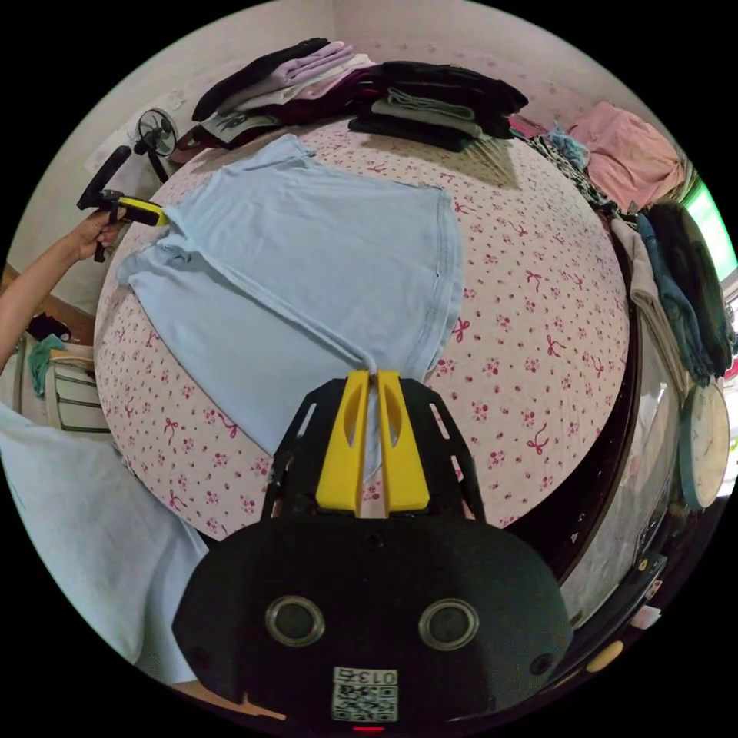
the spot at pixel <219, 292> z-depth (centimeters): 19.0
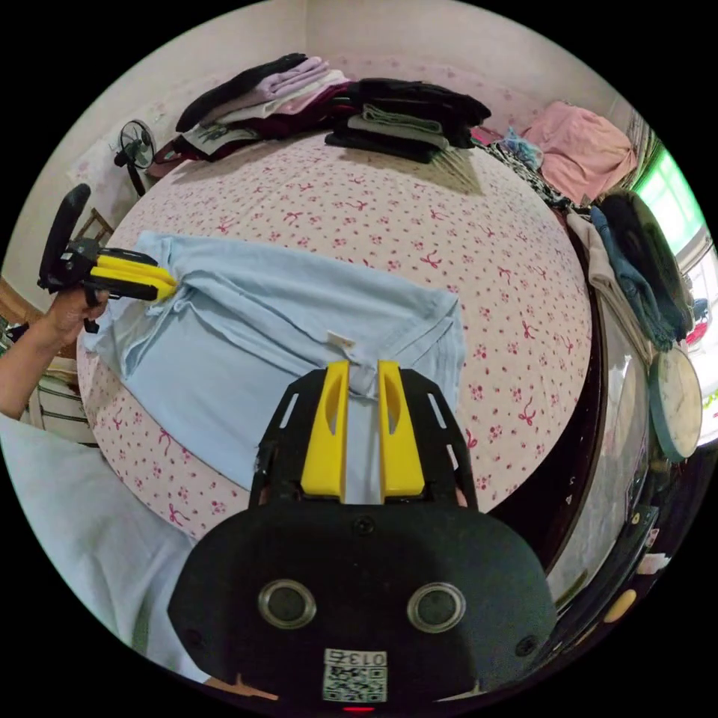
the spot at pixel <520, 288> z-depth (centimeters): 21.7
